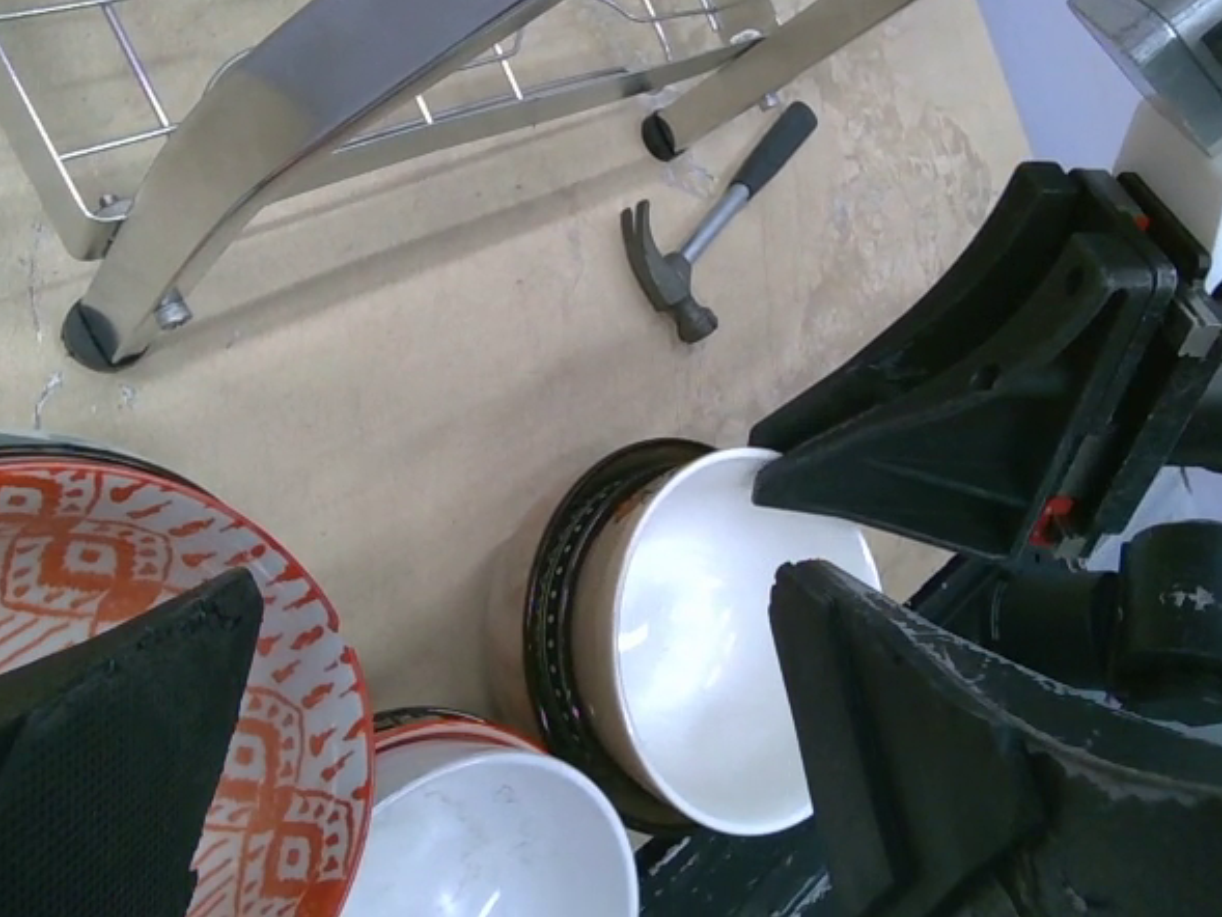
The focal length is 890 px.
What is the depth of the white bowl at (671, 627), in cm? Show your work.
Actual size ≈ 10.7 cm
Edges: (664, 799), (767, 451)
Size in the image = sqrt((767 - 664)^2 + (799 - 451)^2) = 363 px
Distance from the camera = focal length * actual size / size in the image = 890 * 10.7 / 363 = 26.2 cm
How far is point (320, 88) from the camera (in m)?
0.147
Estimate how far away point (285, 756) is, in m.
0.195
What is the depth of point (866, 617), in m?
0.117
